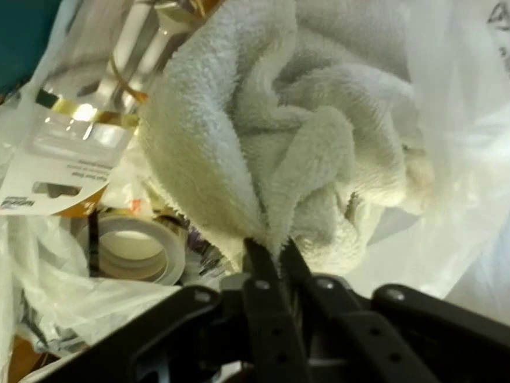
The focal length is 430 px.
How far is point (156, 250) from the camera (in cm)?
31.1
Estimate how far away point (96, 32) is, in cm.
20.0
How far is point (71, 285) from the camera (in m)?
0.281
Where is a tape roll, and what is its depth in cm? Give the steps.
Location: (142, 242)
Edge pixels: (100, 247), (184, 252)
Span in pixels = √((184 − 100)² + (252 − 247)²) = 84 px
Actual span ≈ 6.2 cm
Depth = focal length × actual span ÷ span in pixels = 430 × 6.2 ÷ 84 = 31.7 cm
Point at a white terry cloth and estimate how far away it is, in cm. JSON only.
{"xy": [279, 133], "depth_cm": 16.2}
